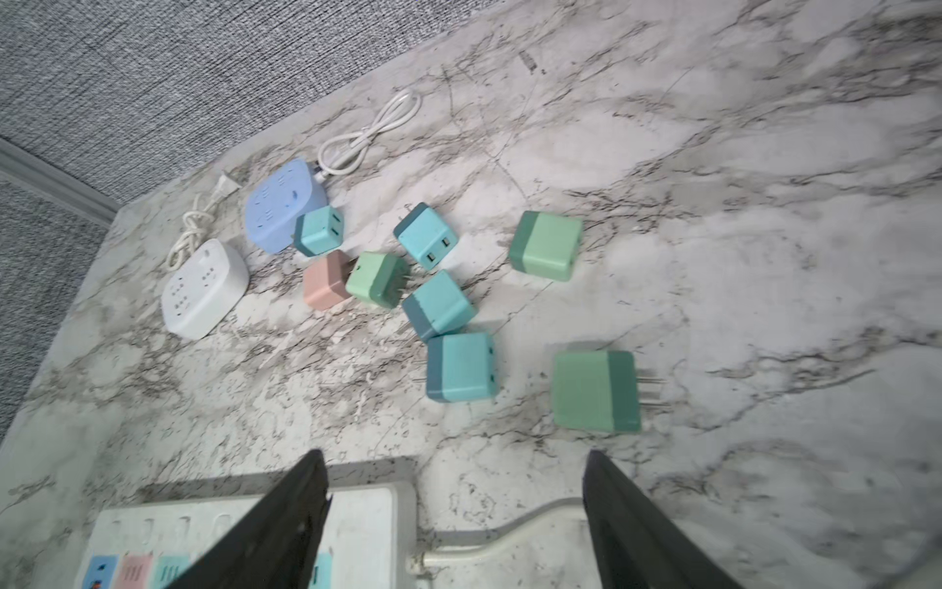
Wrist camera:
Imagine arms parked at each side of the frame. Which arm, right or left, would need to stretch less to reach the power strip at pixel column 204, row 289?
Answer: Left
If this photo were rotated a quarter turn clockwise, which part would the teal plug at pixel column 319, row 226 end up in, bottom or top?
Answer: Top
